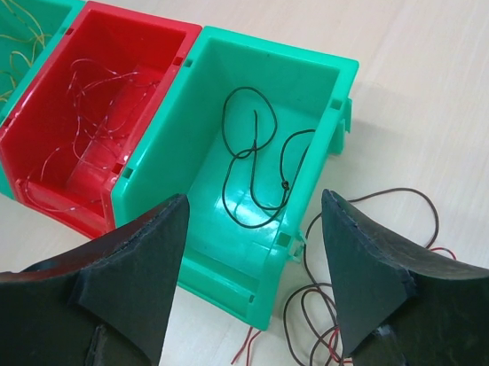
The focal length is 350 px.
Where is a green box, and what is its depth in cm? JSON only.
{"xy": [233, 263], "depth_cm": 26.9}
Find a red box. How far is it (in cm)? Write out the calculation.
Location: (66, 142)
Edges: (41, 212), (129, 10)
Size in the image = sqrt((129 - 41)^2 + (212 - 10)^2) = 220 px
Actual size ≈ 18.0 cm
Distance from the camera = focal length * actual size / size in the image = 350 * 18.0 / 220 = 28.6 cm
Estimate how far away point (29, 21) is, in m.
0.34
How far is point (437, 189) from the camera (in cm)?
26.4
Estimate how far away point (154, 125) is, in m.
0.24
